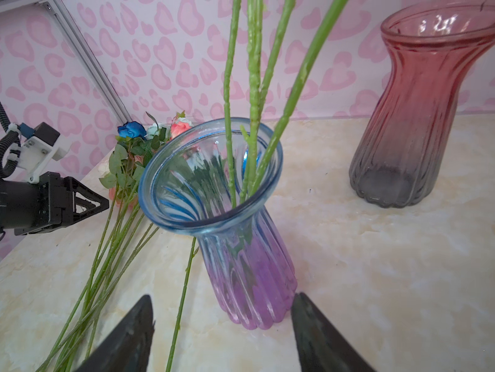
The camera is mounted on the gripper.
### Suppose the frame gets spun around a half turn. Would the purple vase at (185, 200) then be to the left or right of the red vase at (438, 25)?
right

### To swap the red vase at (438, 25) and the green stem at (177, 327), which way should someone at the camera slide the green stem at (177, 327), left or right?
right

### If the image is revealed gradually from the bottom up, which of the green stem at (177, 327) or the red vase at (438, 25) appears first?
the green stem

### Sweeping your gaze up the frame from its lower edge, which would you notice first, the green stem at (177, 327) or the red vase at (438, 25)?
the green stem

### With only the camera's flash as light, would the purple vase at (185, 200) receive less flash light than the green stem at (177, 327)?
no

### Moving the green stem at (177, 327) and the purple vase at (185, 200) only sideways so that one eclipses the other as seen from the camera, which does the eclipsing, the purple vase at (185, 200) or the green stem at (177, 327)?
the purple vase

